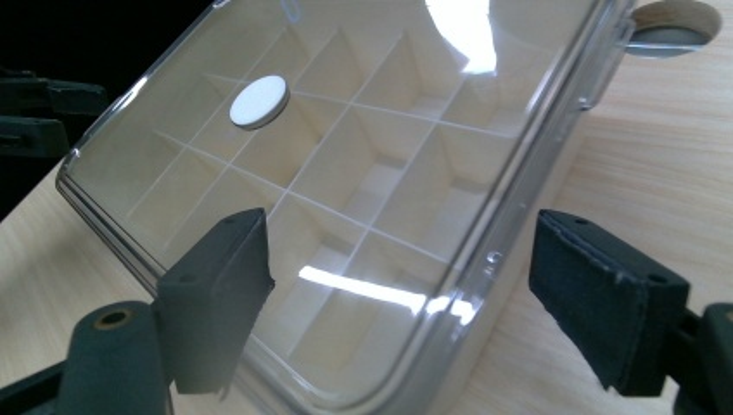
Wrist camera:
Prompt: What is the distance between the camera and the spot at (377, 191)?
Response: Approximately 9.2 inches

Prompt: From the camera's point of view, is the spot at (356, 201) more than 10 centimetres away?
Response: Yes

